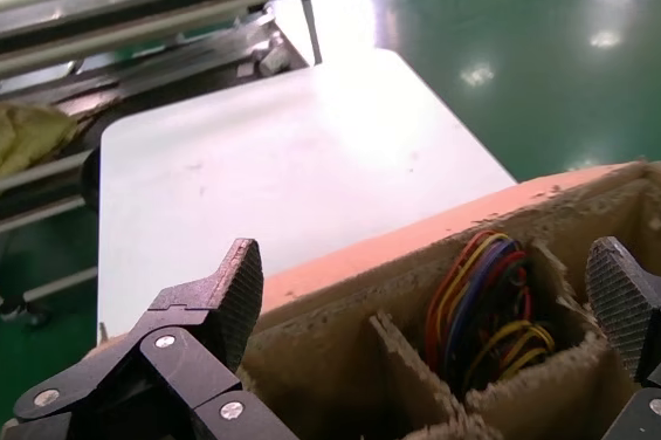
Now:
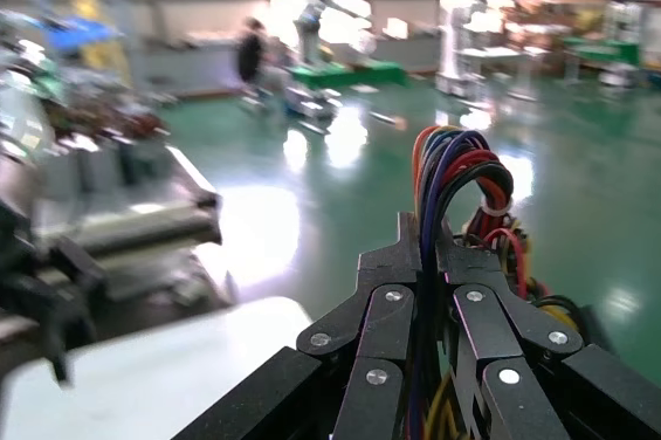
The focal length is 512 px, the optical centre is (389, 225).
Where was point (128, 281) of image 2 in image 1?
[209, 57]
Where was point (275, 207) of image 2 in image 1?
out of view
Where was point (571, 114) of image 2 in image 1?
out of view
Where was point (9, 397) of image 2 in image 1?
[102, 148]
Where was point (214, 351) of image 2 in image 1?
[307, 105]
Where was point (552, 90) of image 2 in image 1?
out of view
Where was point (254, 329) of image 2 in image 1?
[349, 83]
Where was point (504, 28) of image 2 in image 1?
out of view
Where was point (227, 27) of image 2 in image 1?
out of view
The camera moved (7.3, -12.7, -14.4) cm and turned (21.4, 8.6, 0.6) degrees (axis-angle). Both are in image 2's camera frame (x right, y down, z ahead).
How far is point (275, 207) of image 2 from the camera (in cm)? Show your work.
Match in image 1: out of view, so can't triangulate
Depth by eye ≈ 358.9 cm
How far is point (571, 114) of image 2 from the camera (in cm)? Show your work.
Match in image 1: out of view, so can't triangulate
Depth by eye ≈ 601.7 cm
